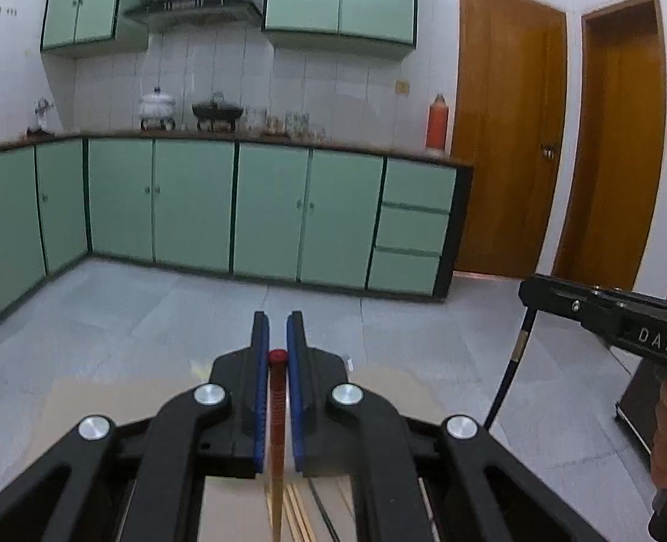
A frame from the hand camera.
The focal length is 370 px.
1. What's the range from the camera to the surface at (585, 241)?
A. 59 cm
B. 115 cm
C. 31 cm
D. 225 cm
D. 225 cm
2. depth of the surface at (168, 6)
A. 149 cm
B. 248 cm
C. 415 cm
A. 149 cm
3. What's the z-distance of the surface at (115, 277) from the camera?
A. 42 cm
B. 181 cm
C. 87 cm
B. 181 cm
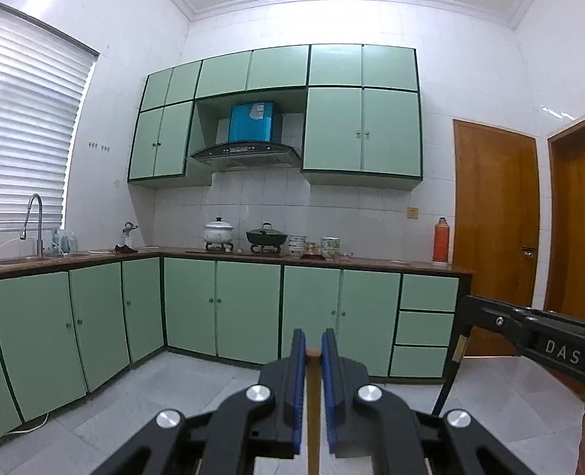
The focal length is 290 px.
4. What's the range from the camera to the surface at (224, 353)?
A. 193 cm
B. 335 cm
A. 193 cm
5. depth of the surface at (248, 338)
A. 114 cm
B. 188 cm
B. 188 cm
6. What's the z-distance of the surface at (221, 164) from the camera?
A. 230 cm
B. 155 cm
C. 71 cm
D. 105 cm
A. 230 cm
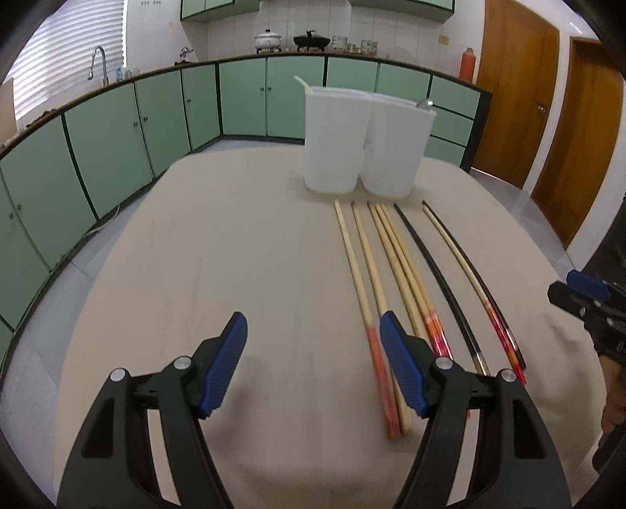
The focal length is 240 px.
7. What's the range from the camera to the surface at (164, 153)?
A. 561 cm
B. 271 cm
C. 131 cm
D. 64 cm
C. 131 cm
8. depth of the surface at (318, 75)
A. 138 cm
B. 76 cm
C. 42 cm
A. 138 cm
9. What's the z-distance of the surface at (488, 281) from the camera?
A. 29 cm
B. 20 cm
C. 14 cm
B. 20 cm
